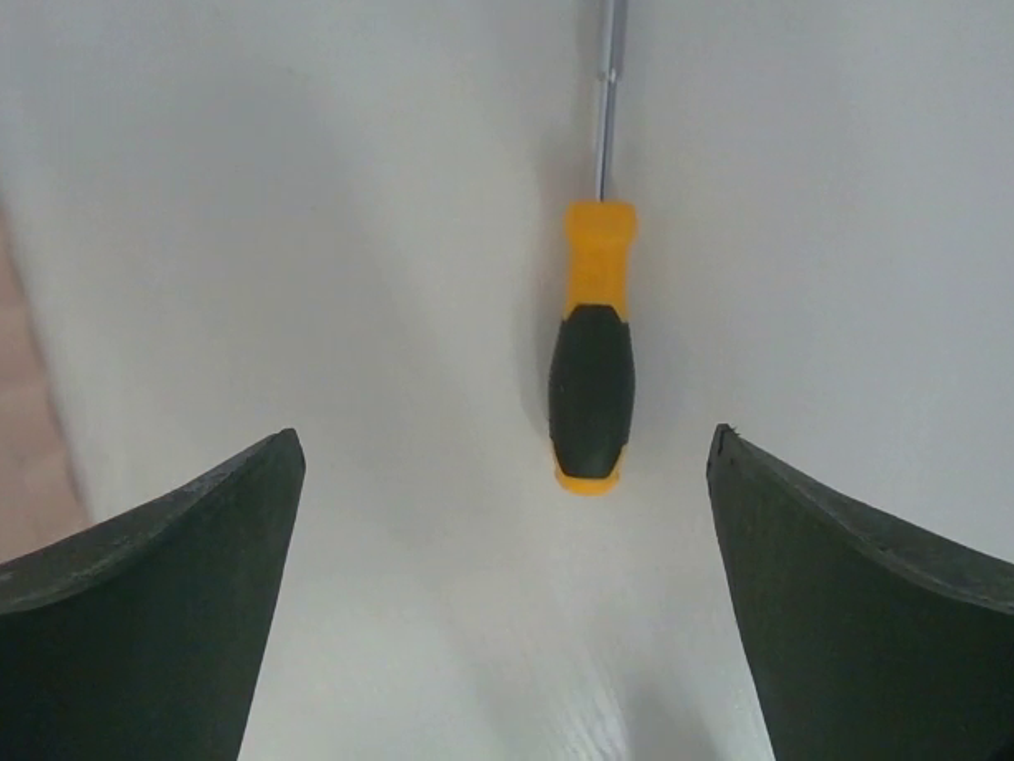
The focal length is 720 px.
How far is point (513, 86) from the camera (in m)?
0.263
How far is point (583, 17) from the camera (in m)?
0.258
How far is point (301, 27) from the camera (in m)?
0.261
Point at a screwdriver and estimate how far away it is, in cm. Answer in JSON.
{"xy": [591, 363], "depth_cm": 25.3}
